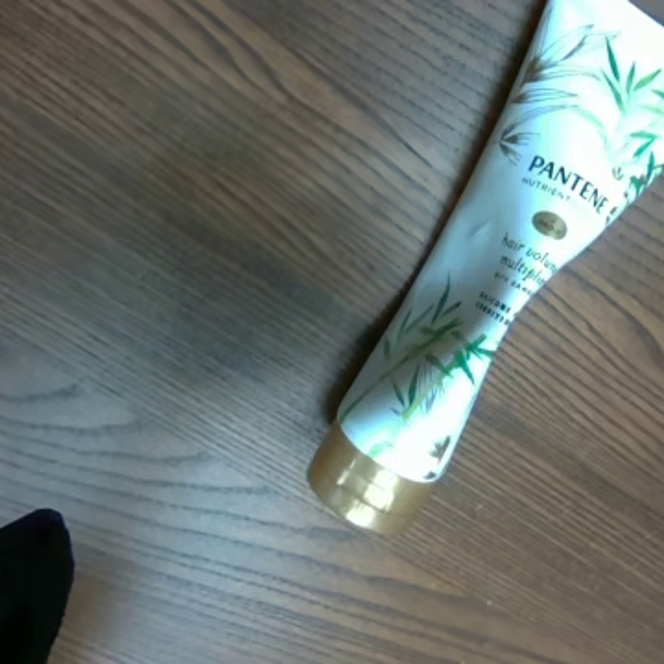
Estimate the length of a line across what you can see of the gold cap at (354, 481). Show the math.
Physical size ≈ 4.5 cm
Edges: (314, 454), (410, 519)
Size in pixels = √((410 - 314)² + (519 - 454)²) = 116 px
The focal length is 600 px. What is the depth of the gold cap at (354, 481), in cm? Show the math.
Distance = focal length · physical size / size in pixels = 600 · 4.5 / 116 = 23.3 cm
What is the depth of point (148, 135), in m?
0.226
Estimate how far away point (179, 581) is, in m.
0.291
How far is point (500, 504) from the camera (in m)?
0.289
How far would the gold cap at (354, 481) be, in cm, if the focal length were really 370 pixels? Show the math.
Distance = focal length · physical size / size in pixels = 370 · 4.5 / 116 = 14.4 cm
